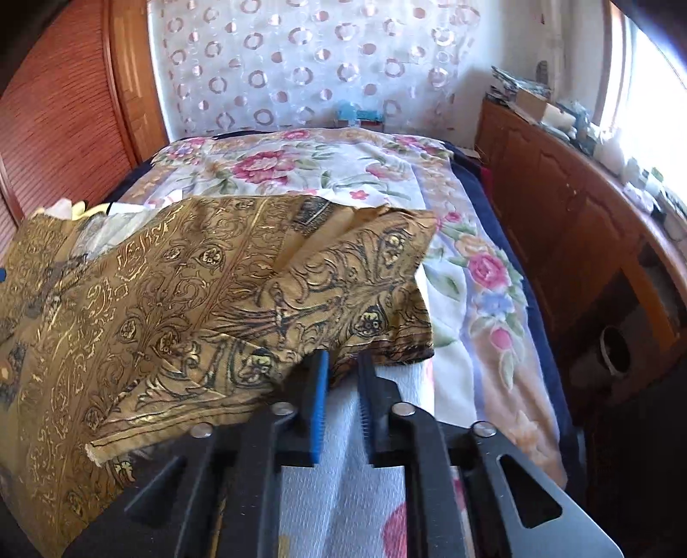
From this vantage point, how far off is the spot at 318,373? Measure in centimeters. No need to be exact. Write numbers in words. nine centimetres
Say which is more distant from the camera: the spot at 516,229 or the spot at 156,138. the spot at 156,138
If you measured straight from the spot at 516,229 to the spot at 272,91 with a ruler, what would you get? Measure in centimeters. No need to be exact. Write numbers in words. one hundred seventy-nine centimetres
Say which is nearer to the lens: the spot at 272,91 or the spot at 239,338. the spot at 239,338
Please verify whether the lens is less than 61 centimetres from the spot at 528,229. no
